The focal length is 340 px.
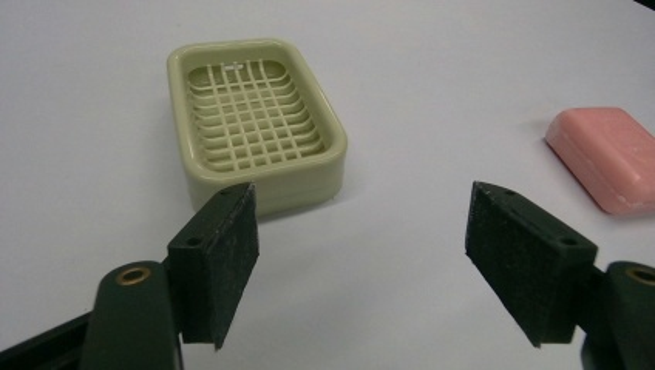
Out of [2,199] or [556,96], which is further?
[556,96]

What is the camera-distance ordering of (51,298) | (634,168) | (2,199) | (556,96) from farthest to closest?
(556,96) > (634,168) > (2,199) > (51,298)

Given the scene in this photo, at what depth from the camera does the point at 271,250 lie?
17.0 centimetres

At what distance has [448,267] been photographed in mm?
175

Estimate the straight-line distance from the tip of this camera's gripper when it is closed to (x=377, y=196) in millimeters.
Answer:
88

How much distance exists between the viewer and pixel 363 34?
31.7 centimetres

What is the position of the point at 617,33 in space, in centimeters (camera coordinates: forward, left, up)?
(38.7, -33.6, 17.7)

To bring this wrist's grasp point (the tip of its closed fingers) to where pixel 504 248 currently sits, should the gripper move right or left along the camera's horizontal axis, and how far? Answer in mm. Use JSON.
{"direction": "right", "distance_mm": 35}

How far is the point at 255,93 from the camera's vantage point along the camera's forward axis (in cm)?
22.2

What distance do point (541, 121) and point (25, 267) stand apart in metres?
0.34

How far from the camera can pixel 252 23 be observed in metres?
0.31

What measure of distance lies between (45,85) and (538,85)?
0.39 m

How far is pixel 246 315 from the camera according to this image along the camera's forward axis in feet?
0.49

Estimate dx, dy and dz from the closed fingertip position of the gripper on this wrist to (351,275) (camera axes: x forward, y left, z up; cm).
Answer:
(5.3, -0.2, -3.7)

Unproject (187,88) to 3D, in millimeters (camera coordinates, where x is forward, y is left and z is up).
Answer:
(204, 86, 59)

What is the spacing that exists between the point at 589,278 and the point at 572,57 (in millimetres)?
364

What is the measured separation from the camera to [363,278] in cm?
16.6

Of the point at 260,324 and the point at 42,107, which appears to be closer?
the point at 260,324

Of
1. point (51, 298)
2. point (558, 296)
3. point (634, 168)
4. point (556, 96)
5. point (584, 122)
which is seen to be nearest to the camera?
point (558, 296)

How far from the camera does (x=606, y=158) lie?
8.10 inches

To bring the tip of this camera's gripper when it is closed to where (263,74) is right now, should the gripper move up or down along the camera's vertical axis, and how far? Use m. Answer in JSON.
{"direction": "up", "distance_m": 0.085}

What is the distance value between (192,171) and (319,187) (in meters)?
0.06

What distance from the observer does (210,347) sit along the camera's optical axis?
0.457 feet

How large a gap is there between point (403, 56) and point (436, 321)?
0.23m

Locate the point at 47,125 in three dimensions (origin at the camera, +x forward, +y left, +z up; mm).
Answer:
(204, 172, 37)

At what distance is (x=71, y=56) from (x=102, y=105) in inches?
2.64

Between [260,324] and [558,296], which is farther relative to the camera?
[260,324]
